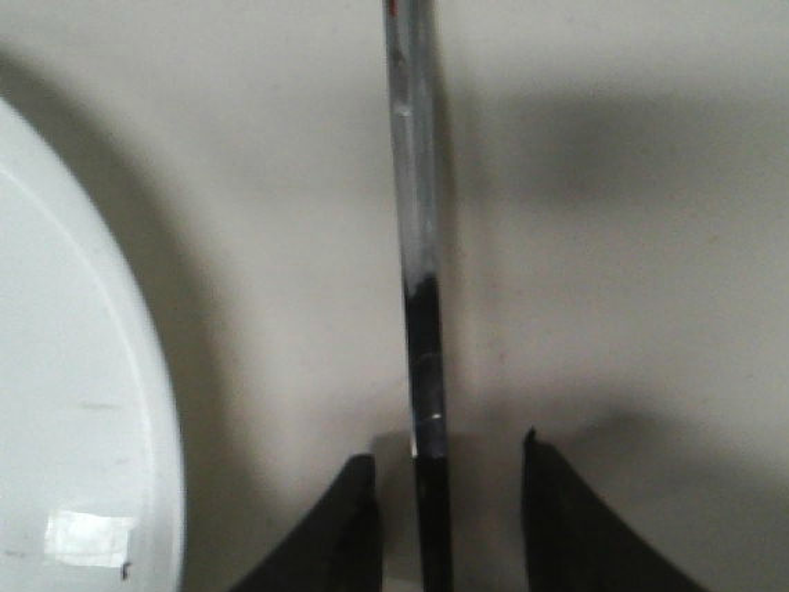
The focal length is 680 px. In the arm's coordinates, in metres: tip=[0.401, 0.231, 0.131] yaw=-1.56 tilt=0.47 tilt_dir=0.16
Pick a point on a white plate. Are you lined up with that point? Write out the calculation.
White plate: pixel (90, 457)
Going straight down, the gripper lands at: (459, 493)
Error right in the image ~ -0.068 m
Error up in the image ~ 0.008 m
Image right, in the arm's axes = (cos(yaw), sin(yaw)) = (cos(-1.56), sin(-1.56)) = (0.011, -1.000)
Image up, in the arm's axes = (-sin(yaw), cos(yaw)) = (1.000, 0.011)
Move = error right * image right + error up * image up = -0.068 * (0.011, -1.000) + 0.008 * (1.000, 0.011) = (0.007, 0.068) m
Goal = tip + move = (0.401, 0.231) + (0.007, 0.068) = (0.408, 0.299) m
Length of the move = sqrt(0.007**2 + 0.068**2) = 0.068 m
Lined up (within 0.02 m)? 0.068 >= 0.02, so no
